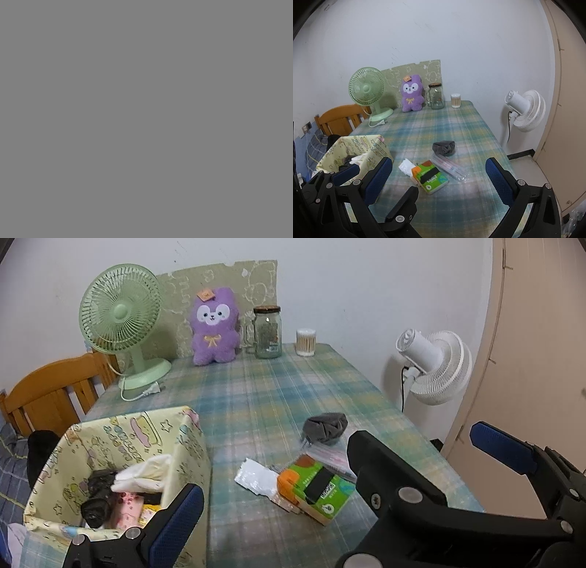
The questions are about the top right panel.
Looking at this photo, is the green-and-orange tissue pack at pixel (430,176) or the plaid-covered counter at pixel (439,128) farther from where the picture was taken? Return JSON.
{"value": "plaid-covered counter"}

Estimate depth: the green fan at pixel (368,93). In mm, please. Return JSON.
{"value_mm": 482}

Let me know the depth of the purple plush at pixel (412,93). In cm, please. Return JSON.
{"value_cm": 60.6}

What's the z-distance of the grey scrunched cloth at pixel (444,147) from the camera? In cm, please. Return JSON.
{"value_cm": 28.4}

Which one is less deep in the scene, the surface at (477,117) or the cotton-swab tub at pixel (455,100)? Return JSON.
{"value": "surface at (477,117)"}

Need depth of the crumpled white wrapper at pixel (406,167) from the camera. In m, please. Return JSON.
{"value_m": 0.273}

